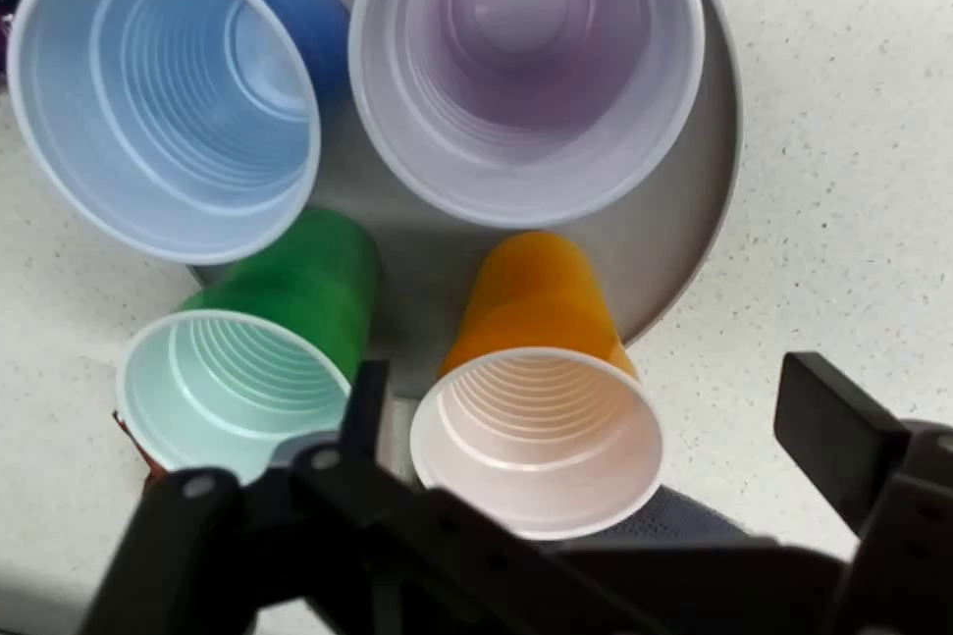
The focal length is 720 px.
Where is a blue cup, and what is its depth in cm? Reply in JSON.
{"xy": [181, 53], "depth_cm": 27.2}
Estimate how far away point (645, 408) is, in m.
0.254
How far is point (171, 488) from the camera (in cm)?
10.5
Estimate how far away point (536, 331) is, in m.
0.242
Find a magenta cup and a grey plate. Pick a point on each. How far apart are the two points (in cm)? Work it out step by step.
Magenta cup: pixel (525, 58), depth ~ 30.0 cm
Grey plate: pixel (647, 237), depth ~ 33.3 cm
Difference in the image plane ~ 9.4 cm
Depth difference = 33.3 - 30.0 = 3.3 cm
Straight-line distance = sqrt(difference in the image plane**2 + depth difference**2) = sqrt(9.4**2 + 3.3**2) = 10.0 cm
